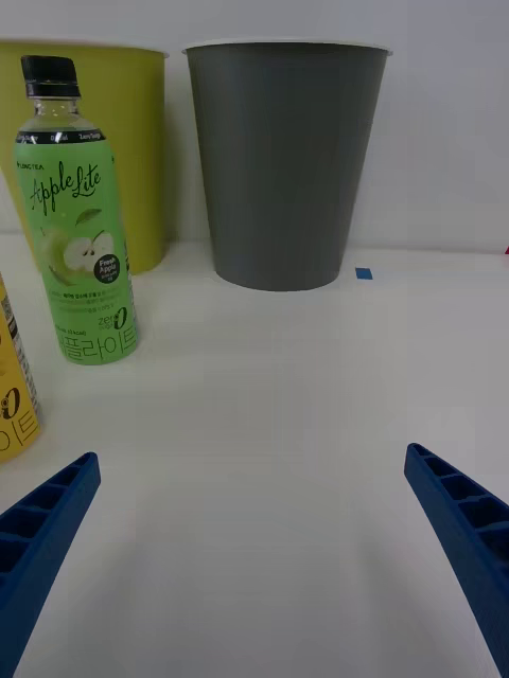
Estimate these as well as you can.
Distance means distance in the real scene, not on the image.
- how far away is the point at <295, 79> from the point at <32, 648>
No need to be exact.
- 41 cm
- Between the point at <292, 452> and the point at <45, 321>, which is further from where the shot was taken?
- The point at <45, 321>
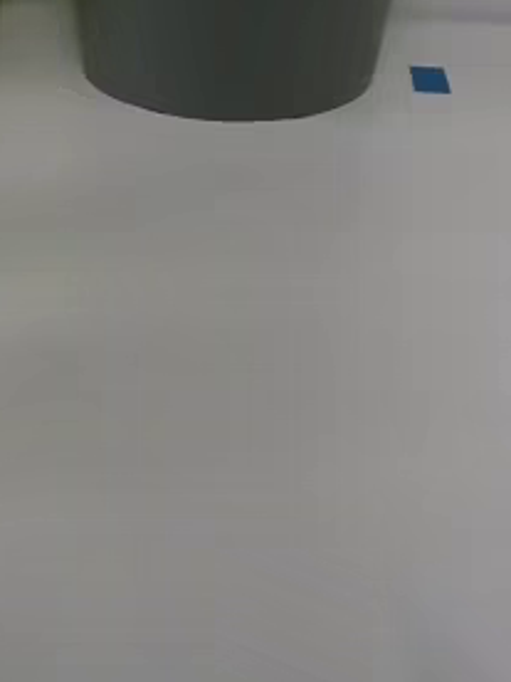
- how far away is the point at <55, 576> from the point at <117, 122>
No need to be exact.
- 27 cm
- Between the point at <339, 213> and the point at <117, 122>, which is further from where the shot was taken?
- The point at <117, 122>
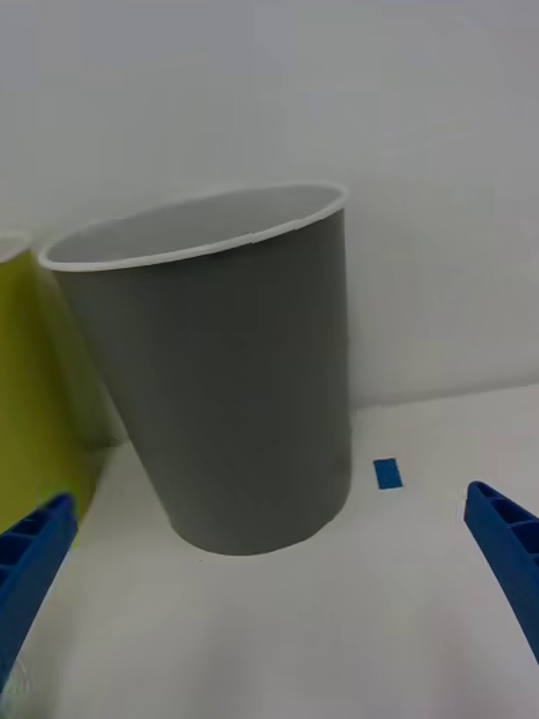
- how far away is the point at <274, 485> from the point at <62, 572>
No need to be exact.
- 19 cm
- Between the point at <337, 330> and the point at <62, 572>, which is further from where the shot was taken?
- The point at <62, 572>
